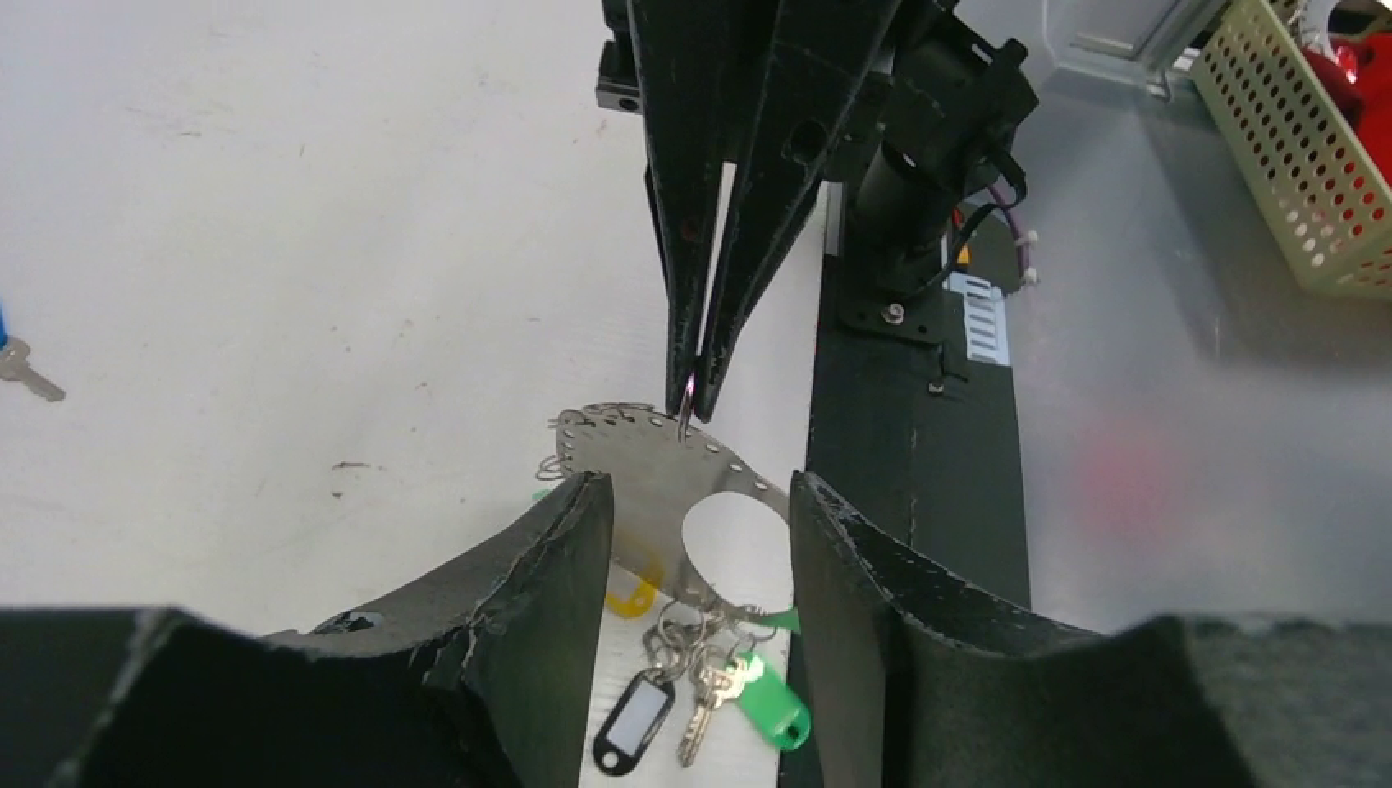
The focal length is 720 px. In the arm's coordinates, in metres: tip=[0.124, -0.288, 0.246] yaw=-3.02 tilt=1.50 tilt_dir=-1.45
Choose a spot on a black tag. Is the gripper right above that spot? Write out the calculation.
Black tag: pixel (631, 726)
Spot straight below the gripper: (669, 718)
Gap right in the picture ≈ -0.017 m
Gap up in the picture ≈ -0.004 m
Picture right, in the arm's axes = (cos(yaw), sin(yaw)) = (cos(-3.02), sin(-3.02)) = (-0.993, -0.121)
Picture up, in the arm's axes = (-sin(yaw), cos(yaw)) = (0.121, -0.993)
Move = gap right · picture right + gap up · picture up = -0.017 · (-0.993, -0.121) + (-0.004) · (0.121, -0.993) = (0.016, 0.006) m
Target = tip + move = (0.124, -0.288) + (0.016, 0.006) = (0.140, -0.282) m
Distance to move = √(0.016² + 0.006²) = 0.017 m
Lined up (within 0.02 m)? 0.017 < 0.02, so yes
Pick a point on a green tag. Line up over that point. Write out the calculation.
Green tag: pixel (775, 710)
Spot straight below the gripper: (669, 718)
Gap right in the picture ≈ 0.050 m
Gap up in the picture ≈ 0.005 m
Picture right, in the arm's axes = (cos(yaw), sin(yaw)) = (cos(-3.02), sin(-3.02)) = (-0.993, -0.121)
Picture up, in the arm's axes = (-sin(yaw), cos(yaw)) = (0.121, -0.993)
Move = gap right · picture right + gap up · picture up = 0.050 · (-0.993, -0.121) + 0.005 · (0.121, -0.993) = (-0.049, -0.011) m
Target = tip + move = (0.124, -0.288) + (-0.049, -0.011) = (0.075, -0.299) m
Distance to move = √((-0.049)² + (-0.011)²) = 0.050 m
Already lined up (within 0.02 m)? 0.050 ≥ 0.02, so no
